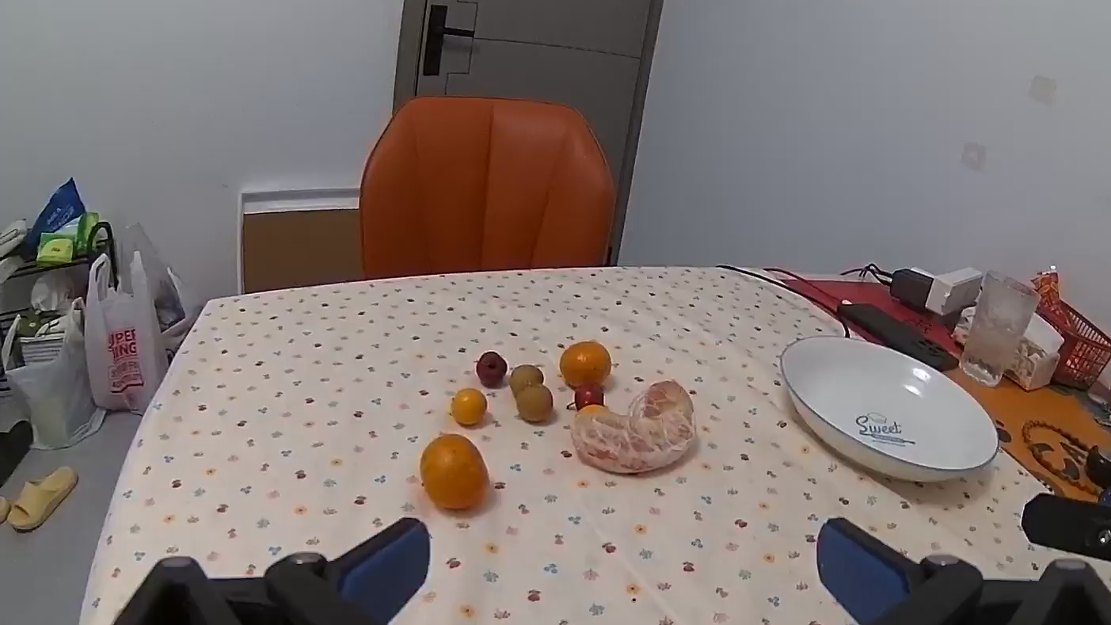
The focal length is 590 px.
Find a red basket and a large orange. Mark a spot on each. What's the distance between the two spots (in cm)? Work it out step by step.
Red basket: pixel (1089, 349), depth ≈ 66.3 cm
Large orange: pixel (455, 474), depth ≈ 31.8 cm
Offset across the image ≈ 77.7 cm
Depth offset = 66.3 - 31.8 = 34.5 cm
Straight-line distance = sqrt(offset across the image^2 + depth offset^2) = sqrt(77.7^2 + 34.5^2) = 85.0 cm
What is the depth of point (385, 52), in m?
1.549
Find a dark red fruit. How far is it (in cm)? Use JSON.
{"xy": [490, 371], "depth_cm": 44.7}
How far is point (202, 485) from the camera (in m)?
0.298
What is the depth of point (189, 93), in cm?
128.8
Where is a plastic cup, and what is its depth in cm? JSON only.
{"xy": [1005, 306], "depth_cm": 58.3}
